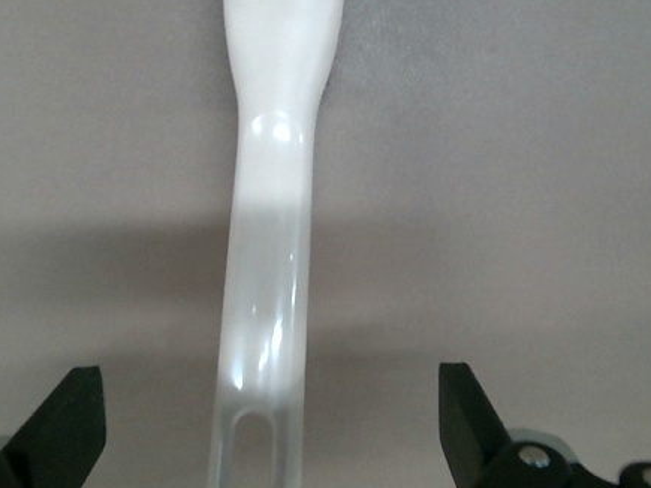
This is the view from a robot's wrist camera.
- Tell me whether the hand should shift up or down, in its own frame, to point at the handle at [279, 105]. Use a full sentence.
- In gripper coordinates, the vertical direction toward the handle at [279, 105] is up.
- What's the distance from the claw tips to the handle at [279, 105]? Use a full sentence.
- The distance separating the handle at [279, 105] from the fingertips is 8.0 cm.
